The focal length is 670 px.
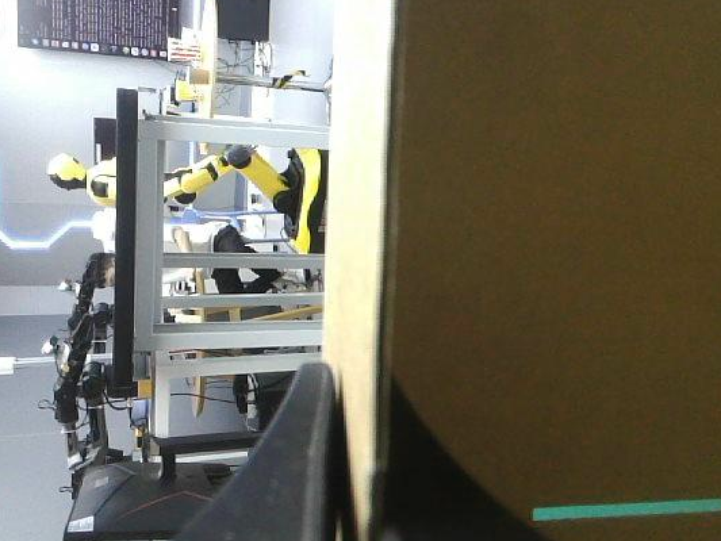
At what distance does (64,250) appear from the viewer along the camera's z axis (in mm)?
5635

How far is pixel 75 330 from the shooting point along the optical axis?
2.300m

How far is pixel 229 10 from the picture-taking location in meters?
5.378

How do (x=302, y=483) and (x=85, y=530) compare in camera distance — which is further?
(x=85, y=530)

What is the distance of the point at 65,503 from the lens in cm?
385.6

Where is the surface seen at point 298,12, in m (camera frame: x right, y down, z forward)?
(-0.473, -1.964, 4.999)

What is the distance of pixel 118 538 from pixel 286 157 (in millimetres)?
2597

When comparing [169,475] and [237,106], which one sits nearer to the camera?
[169,475]

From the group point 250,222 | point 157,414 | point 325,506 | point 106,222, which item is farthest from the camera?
point 250,222

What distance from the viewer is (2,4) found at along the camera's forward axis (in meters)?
4.907

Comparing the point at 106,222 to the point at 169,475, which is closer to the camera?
the point at 169,475

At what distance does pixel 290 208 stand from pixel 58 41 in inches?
112.57

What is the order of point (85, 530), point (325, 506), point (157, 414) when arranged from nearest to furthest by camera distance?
point (325, 506) → point (85, 530) → point (157, 414)

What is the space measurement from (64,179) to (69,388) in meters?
1.626

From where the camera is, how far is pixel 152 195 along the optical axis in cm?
201.4

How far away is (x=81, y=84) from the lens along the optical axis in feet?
17.247

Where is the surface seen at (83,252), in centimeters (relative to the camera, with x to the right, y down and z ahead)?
(-237.5, -15.8, 568.2)

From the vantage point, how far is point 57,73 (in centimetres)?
518.2

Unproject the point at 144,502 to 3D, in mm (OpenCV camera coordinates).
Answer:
(-490, 524, 1538)

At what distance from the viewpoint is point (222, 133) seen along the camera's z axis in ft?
6.939

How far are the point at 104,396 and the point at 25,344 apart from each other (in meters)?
3.486

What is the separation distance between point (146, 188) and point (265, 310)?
140.9 cm

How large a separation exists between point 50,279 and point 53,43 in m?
1.949
